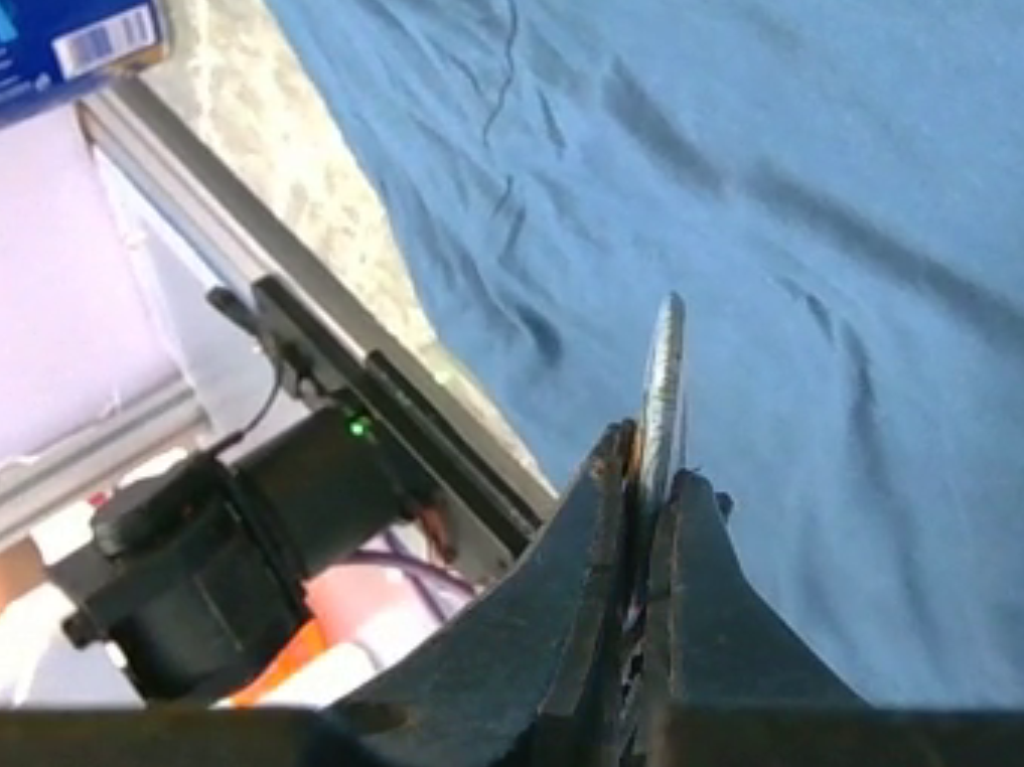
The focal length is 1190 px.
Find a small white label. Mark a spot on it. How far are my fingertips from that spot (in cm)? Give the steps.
Where the fingertips would meet: pixel (644, 501), depth ≈ 14.9 cm
Small white label: pixel (125, 34), depth ≈ 48.1 cm
Forward = object depth − fingertip depth = 48.1 − 14.9 = 33.2 cm
Right of the fingertips ≈ -22.4 cm
Down from the fingertips ≈ -14.8 cm
Straight-line distance = √(forward² + right² + down²) = √(33.2² + (-22.4)² + (-14.8)²) = 42.7 cm
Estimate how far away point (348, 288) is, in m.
0.497
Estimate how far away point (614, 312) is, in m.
0.327
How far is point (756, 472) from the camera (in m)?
0.314
